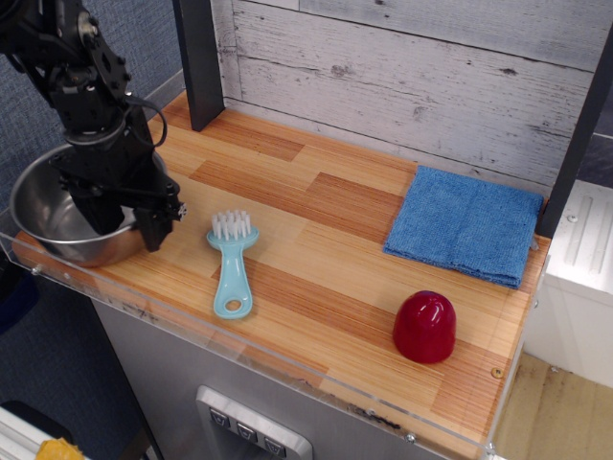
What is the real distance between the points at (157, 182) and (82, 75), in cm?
8.5
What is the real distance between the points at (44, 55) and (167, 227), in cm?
17.2
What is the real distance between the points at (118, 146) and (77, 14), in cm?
9.4
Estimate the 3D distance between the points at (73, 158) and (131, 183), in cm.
5.4
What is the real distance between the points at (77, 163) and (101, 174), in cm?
3.3
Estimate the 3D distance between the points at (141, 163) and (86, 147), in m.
0.054
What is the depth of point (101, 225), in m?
0.447
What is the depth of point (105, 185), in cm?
40.0
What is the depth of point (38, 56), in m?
0.309
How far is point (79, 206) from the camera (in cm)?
43.1
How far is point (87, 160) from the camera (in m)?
0.387
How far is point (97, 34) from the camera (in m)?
0.325
